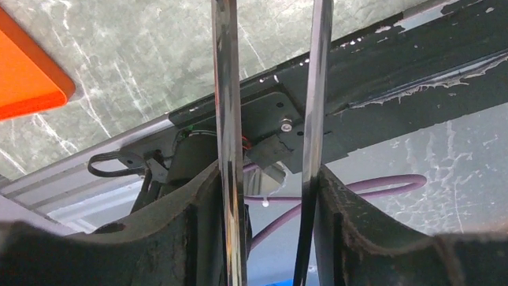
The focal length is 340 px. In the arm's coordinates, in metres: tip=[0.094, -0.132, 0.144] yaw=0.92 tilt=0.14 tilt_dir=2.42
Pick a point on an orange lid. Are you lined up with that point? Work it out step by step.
Orange lid: at (11, 83)
Where the gripper would land: (276, 20)
Gap right in the picture ≈ -0.238 m
Gap up in the picture ≈ -0.064 m
Picture right, in the arm's axes = (cos(yaw), sin(yaw)) = (cos(0.92), sin(0.92)) = (0.606, 0.796)
Picture up, in the arm's axes = (-sin(yaw), cos(yaw)) = (-0.796, 0.606)
Move = gap right * picture right + gap up * picture up = -0.238 * (0.606, 0.796) + (-0.064) * (-0.796, 0.606) = (-0.093, -0.228) m
Goal = tip + move = (0.094, -0.132) + (-0.093, -0.228) = (0.001, -0.360) m
Distance to move = sqrt((-0.093)^2 + (-0.228)^2) = 0.246 m
Lined up (within 0.02 m)? 0.246 >= 0.02, so no
